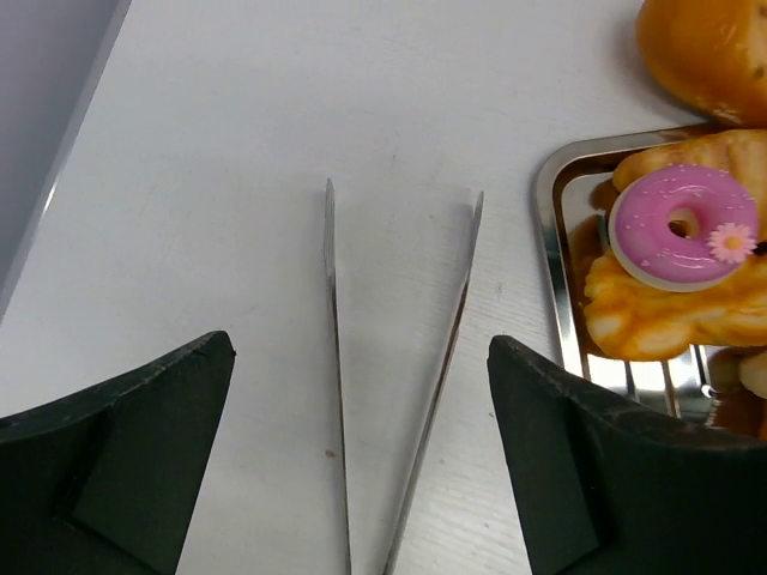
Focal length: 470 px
**Question:** If you stood where the camera is, facing the same way, which way, left or right, would you turn your head to look straight at the pink-iced donut?
**Answer:** right

**Question:** Of the gripper's right or left sides in the wrist camera view, which one lacks the pink-iced donut?
**Answer:** left

